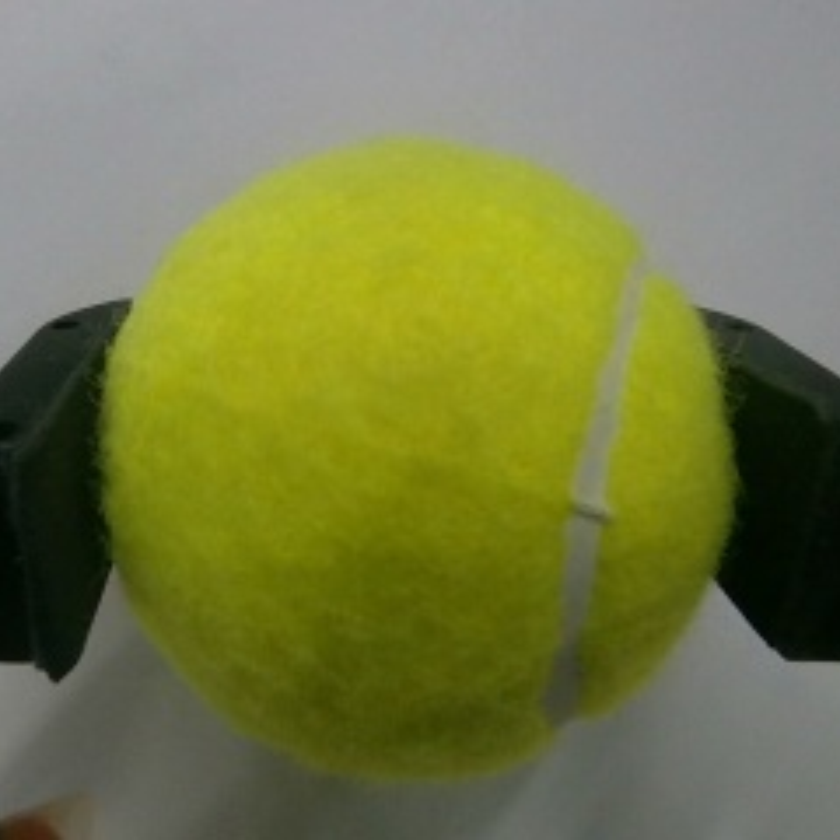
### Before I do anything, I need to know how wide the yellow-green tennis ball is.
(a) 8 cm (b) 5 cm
b

